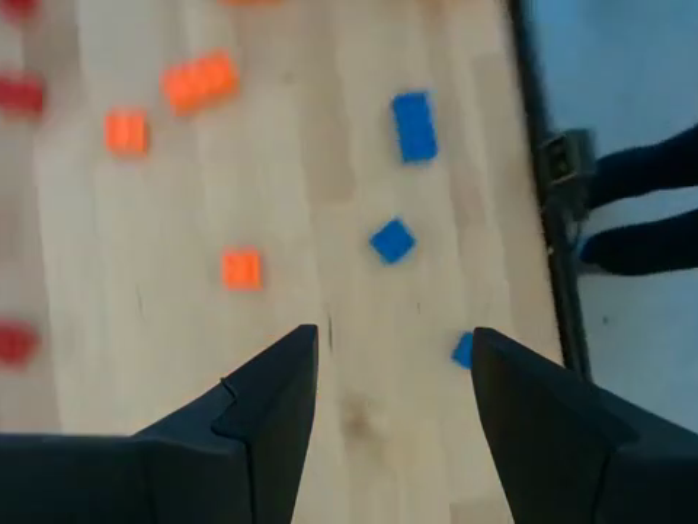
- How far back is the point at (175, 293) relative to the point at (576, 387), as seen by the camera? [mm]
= 349
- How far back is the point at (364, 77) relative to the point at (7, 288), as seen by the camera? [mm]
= 76
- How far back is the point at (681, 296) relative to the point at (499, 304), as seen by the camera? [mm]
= 984
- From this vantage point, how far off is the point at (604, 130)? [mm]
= 1496
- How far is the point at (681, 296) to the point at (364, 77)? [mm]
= 1453
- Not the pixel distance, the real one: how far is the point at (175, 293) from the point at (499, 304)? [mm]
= 314
